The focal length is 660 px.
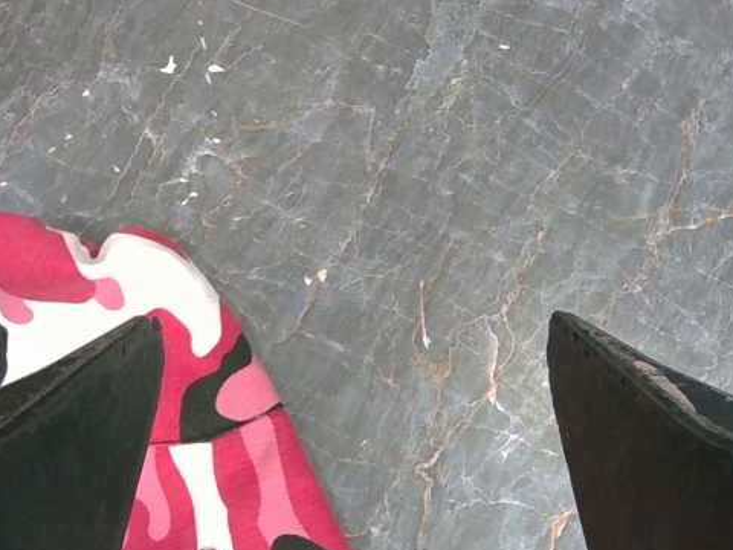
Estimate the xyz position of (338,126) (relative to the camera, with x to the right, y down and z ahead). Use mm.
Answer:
(-15, -79, 347)

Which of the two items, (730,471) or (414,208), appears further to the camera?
(414,208)

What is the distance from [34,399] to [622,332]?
0.290 m

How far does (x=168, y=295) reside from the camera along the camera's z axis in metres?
0.287

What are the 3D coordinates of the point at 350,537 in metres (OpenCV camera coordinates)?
(-0.007, 0.118, 0.303)

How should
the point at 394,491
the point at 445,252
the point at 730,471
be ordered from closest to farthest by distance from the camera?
the point at 730,471 → the point at 394,491 → the point at 445,252

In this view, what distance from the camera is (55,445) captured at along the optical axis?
0.319 feet

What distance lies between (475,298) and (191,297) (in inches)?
5.37

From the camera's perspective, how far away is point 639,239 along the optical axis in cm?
33.7

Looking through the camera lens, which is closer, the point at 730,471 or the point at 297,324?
the point at 730,471

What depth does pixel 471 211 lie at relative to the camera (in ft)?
1.111

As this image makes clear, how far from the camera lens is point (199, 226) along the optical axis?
1.093 feet

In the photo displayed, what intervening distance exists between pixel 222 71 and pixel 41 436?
0.294m

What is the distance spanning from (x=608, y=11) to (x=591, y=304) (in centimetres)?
17.0

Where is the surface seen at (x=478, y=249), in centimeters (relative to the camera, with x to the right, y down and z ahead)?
(5.7, -1.3, 33.4)

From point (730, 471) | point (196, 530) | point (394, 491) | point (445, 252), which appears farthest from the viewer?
point (445, 252)

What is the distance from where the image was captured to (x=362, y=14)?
36.2cm

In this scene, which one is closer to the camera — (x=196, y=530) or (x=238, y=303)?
(x=196, y=530)

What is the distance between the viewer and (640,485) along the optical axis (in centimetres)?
10.1

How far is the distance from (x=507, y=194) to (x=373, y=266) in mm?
80

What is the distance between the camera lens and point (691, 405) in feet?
0.304

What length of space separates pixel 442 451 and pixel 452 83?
0.627 ft

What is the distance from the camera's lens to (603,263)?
0.334 m
